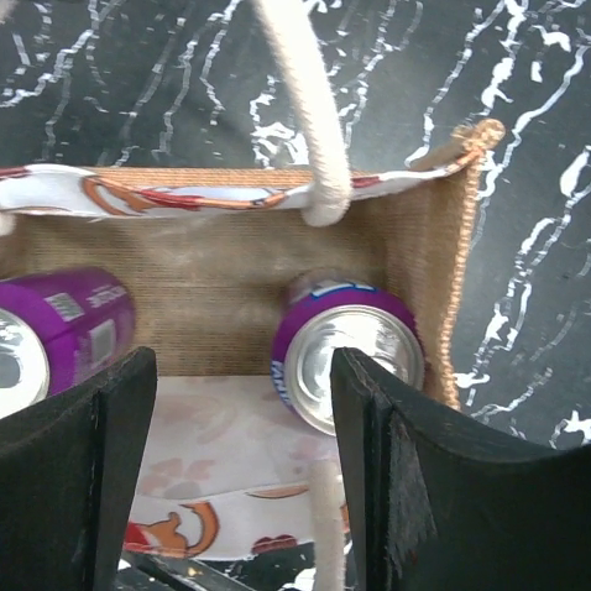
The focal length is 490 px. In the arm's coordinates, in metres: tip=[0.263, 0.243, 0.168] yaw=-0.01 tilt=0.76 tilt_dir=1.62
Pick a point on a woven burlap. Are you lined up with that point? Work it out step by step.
Woven burlap: pixel (204, 278)
Going straight down, the gripper lands at: (264, 300)
Offset right in the picture ≈ -0.037 m
Offset up in the picture ≈ 0.013 m
Picture right, in the arm's axes = (cos(yaw), sin(yaw)) = (cos(-0.01), sin(-0.01)) = (1.000, -0.010)
Picture up, in the arm's axes = (-sin(yaw), cos(yaw)) = (0.010, 1.000)
Move = offset right × picture right + offset up × picture up = -0.037 × (1.000, -0.010) + 0.013 × (0.010, 1.000) = (-0.037, 0.013) m
New position = tip + move = (0.263, 0.243) + (-0.037, 0.013) = (0.226, 0.256) m
Length of the move = √((-0.037)² + 0.013²) = 0.039 m
Lined up (within 0.02 m)? 0.039 ≥ 0.02, so no
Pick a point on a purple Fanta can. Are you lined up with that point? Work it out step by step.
Purple Fanta can: pixel (10, 343)
Going straight down, the gripper lands at: (264, 300)
Offset right in the picture ≈ -0.094 m
Offset up in the picture ≈ -0.004 m
Picture right, in the arm's axes = (cos(yaw), sin(yaw)) = (cos(-0.01), sin(-0.01)) = (1.000, -0.010)
Picture up, in the arm's axes = (-sin(yaw), cos(yaw)) = (0.010, 1.000)
Move = offset right × picture right + offset up × picture up = -0.094 × (1.000, -0.010) + (-0.004) × (0.010, 1.000) = (-0.094, -0.003) m
New position = tip + move = (0.263, 0.243) + (-0.094, -0.003) = (0.169, 0.240) m
Length of the move = √((-0.094)² + (-0.003)²) = 0.094 m
Lined up (within 0.02 m)? 0.094 ≥ 0.02, so no
